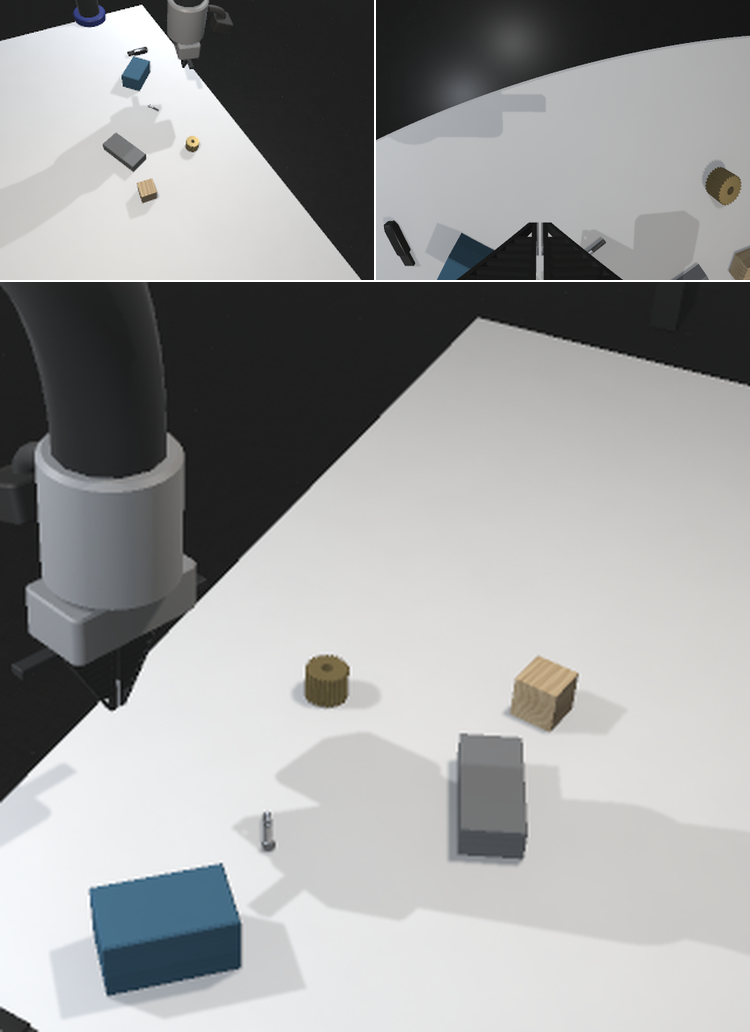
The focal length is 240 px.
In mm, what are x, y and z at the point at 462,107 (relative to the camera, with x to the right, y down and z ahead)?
(-76, -26, 175)

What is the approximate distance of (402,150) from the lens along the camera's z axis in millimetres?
178

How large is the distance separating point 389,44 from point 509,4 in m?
0.472

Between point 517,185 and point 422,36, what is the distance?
0.796m

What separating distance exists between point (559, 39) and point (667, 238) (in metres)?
0.685

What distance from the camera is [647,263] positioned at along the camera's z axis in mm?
218

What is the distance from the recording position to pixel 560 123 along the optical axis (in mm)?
182

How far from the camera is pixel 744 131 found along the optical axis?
0.192 meters

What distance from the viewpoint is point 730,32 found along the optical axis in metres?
0.754

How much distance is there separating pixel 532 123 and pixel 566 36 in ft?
2.123

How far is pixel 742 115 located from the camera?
0.188 meters

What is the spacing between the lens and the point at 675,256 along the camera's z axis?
0.219 m

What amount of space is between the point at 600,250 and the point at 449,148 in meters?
0.164

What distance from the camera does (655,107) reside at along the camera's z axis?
0.600ft

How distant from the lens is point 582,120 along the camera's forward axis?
182 millimetres

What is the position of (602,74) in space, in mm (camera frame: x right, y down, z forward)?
(30, -49, 175)

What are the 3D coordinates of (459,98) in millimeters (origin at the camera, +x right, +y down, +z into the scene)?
(-346, -144, 763)
